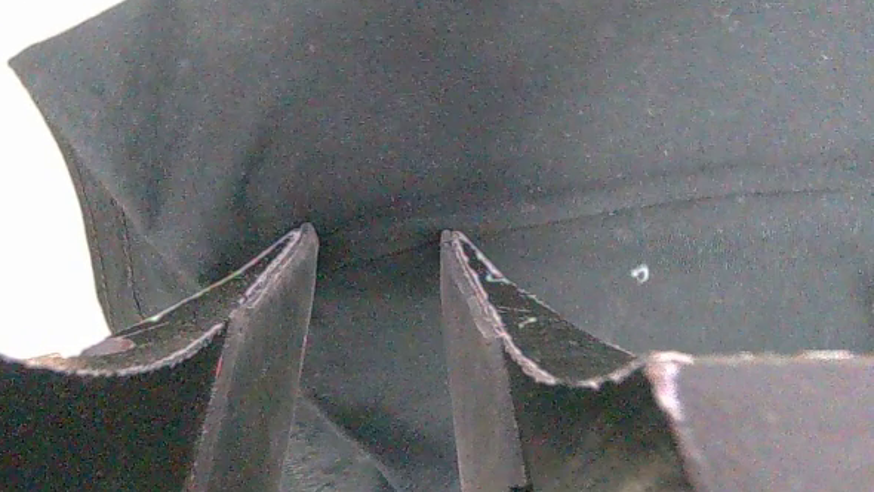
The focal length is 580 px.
Question: Give me the depth of the black cloth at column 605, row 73. No need to be exact. Use a full sentence.
Answer: From the viewpoint of this photo, the black cloth is 14 cm away.

Question: In this wrist-cam shot, is the black cloth on the left or the right side of the fingers? Use a full sentence.
Answer: Relative to the gripper, the black cloth is on the right.

